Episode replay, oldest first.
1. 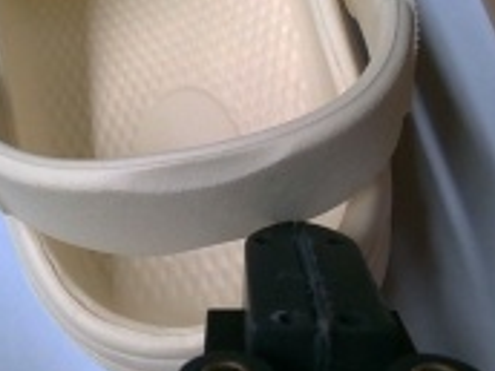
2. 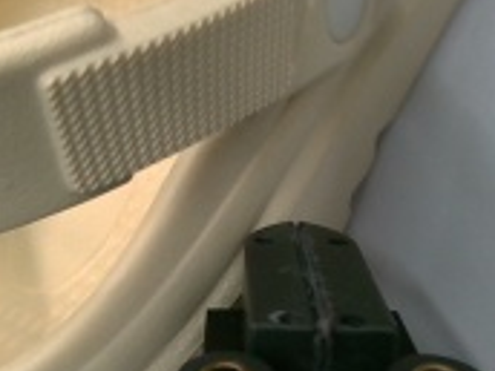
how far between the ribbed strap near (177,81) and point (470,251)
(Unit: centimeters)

8.1 cm.

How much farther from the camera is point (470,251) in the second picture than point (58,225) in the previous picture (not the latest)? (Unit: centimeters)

2.2 cm.

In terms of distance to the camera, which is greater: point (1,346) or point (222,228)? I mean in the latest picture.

Point (1,346).

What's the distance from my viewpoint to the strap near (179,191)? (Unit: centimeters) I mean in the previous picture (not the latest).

9.5 cm.

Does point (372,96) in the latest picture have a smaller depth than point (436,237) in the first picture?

Yes.

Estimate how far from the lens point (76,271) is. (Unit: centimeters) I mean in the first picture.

14.5 cm.

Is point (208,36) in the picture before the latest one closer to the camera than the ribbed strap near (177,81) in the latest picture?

No.

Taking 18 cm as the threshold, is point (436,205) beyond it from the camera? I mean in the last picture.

No.

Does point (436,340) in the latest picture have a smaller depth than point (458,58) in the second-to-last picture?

Yes.

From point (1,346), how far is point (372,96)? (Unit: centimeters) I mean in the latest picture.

10.8 cm.

